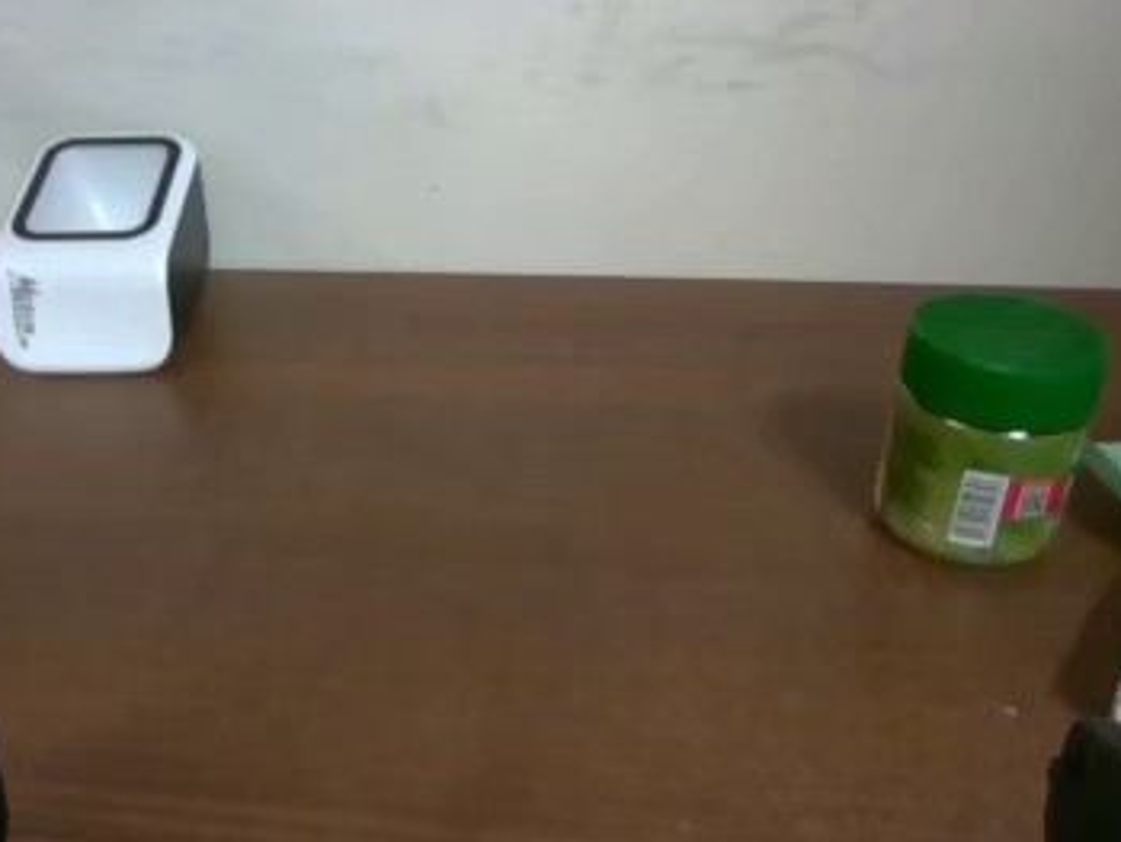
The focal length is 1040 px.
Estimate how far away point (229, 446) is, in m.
0.467
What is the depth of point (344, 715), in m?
0.329
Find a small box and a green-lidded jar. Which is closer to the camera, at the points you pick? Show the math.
Small box: pixel (97, 264), depth ≈ 50.0 cm
Green-lidded jar: pixel (1004, 363), depth ≈ 34.7 cm
Depths: 34.7 < 50.0
Closer: green-lidded jar
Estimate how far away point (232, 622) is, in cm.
36.7
